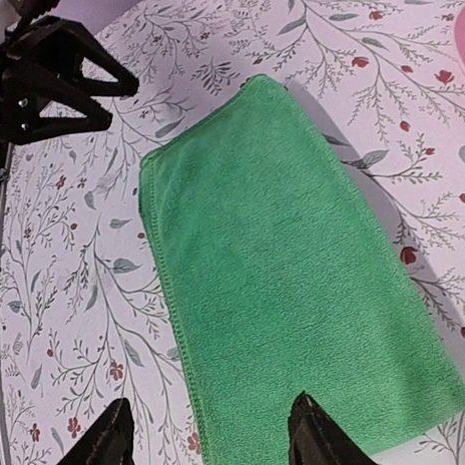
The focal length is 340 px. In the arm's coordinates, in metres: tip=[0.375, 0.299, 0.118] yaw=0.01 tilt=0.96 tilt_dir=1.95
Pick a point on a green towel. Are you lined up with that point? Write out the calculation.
Green towel: pixel (291, 295)
Where the gripper would land, going straight down: (297, 394)
Error right in the image ≈ 0.005 m
Error up in the image ≈ 0.059 m
Image right, in the arm's axes = (cos(yaw), sin(yaw)) = (cos(0.01), sin(0.01)) = (1.000, 0.010)
Image up, in the arm's axes = (-sin(yaw), cos(yaw)) = (-0.010, 1.000)
Move = error right * image right + error up * image up = 0.005 * (1.000, 0.010) + 0.059 * (-0.010, 1.000) = (0.004, 0.059) m
Target = tip + move = (0.375, 0.299) + (0.004, 0.059) = (0.379, 0.358) m
Distance to move = sqrt(0.004^2 + 0.059^2) = 0.059 m
Lined up (within 0.02 m)? 0.059 >= 0.02, so no
